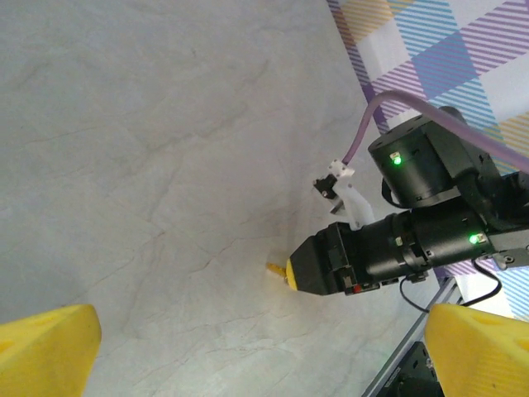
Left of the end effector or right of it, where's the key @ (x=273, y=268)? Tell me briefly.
Looks like right.
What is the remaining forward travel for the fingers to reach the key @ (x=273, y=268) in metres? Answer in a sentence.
That'd be 0.228 m.
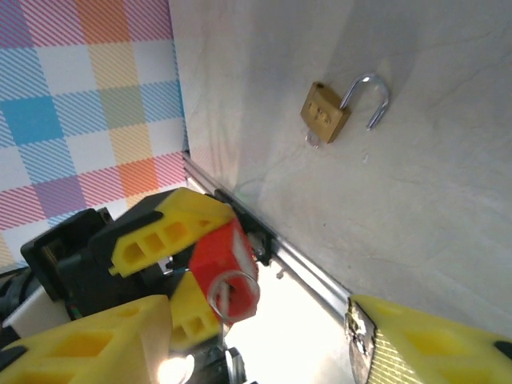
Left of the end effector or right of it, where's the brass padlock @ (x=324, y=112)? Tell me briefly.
Looks like right.
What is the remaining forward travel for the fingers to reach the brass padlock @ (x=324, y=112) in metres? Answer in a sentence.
That'd be 0.232 m.
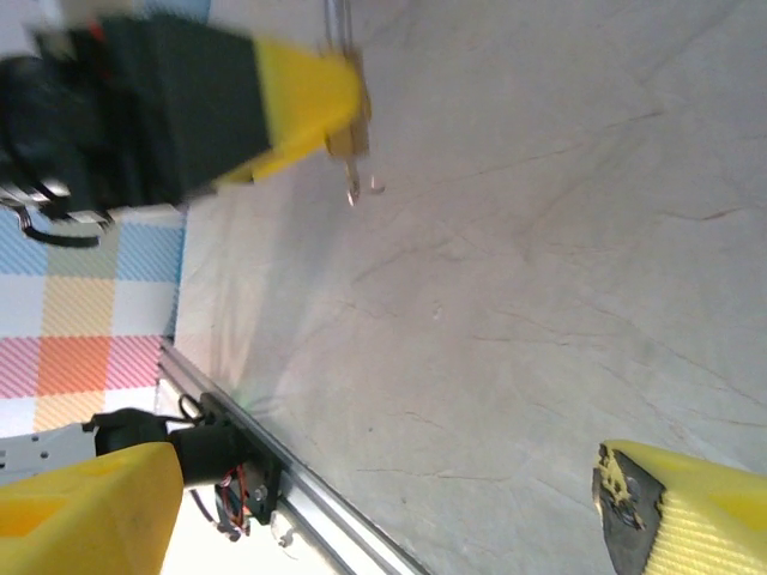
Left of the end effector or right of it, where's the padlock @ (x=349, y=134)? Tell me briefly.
Looks like left.
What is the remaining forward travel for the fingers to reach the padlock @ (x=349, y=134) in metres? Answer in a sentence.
That'd be 0.112 m.
